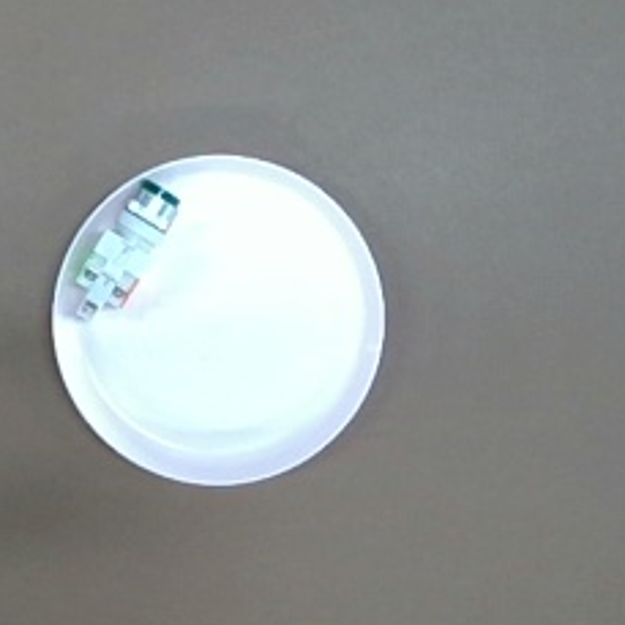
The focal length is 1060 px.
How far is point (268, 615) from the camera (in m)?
0.622
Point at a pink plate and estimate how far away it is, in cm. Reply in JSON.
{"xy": [244, 367], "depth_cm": 60.5}
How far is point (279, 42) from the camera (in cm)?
58.8
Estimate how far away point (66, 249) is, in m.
0.602
